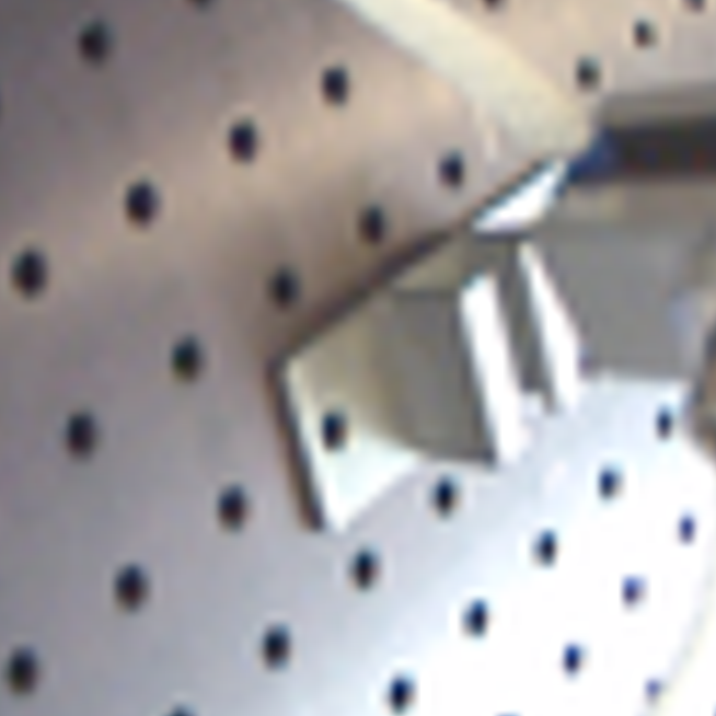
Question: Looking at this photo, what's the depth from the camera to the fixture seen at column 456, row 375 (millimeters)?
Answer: 243 millimeters.

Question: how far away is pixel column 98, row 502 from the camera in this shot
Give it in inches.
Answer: 8.7 inches.

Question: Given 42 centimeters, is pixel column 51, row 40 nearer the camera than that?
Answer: Yes.

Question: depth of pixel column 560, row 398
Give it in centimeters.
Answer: 25.2 centimeters.

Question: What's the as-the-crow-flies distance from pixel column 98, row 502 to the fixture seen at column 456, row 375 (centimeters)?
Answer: 7.3 centimeters.

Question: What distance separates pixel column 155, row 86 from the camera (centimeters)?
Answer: 22.4 centimeters.

